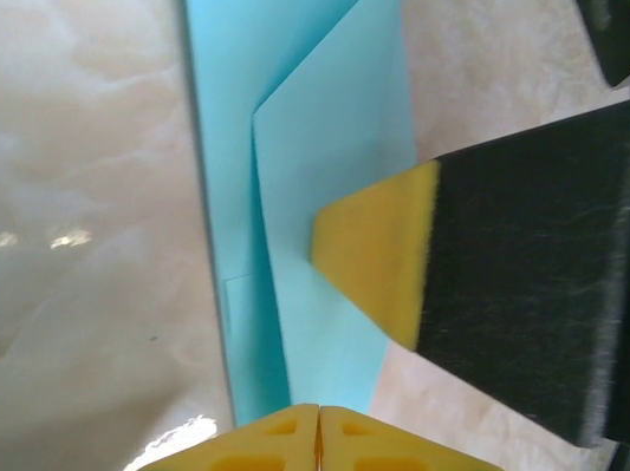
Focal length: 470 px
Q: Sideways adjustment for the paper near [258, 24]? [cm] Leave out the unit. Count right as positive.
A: -1.6
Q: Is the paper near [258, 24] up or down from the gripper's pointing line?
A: up
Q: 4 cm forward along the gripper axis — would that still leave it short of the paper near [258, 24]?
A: Yes.
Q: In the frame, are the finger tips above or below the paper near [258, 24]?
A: Below.
